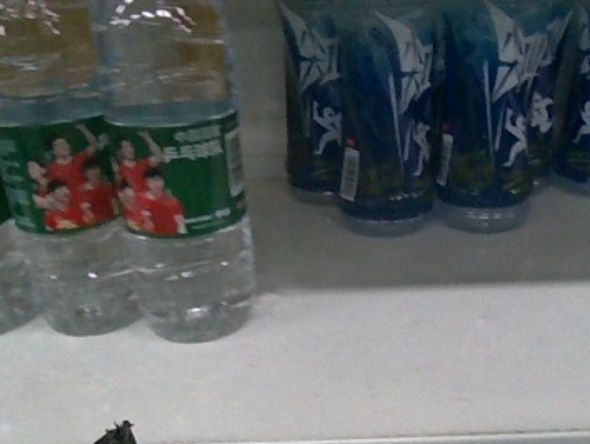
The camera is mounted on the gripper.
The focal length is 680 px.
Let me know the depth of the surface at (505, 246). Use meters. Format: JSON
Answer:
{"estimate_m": 0.445}
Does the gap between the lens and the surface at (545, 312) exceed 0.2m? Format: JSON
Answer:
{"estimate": true}
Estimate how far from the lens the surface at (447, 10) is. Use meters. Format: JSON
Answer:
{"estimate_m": 0.426}
